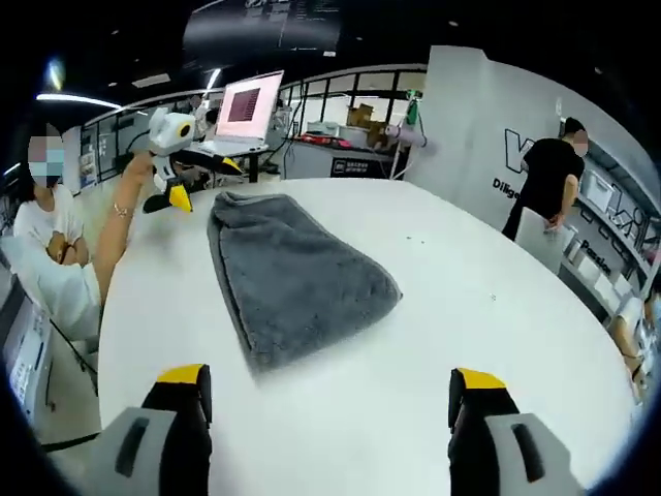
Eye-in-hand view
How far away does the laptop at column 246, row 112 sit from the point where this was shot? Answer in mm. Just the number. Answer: 524
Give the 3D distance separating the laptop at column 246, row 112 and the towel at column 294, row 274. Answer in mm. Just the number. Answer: 610
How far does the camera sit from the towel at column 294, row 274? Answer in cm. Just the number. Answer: 25.5
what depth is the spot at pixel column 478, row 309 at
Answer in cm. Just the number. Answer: 30.3
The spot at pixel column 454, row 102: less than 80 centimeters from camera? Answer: Nope.
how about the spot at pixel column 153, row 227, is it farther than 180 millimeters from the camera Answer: Yep.
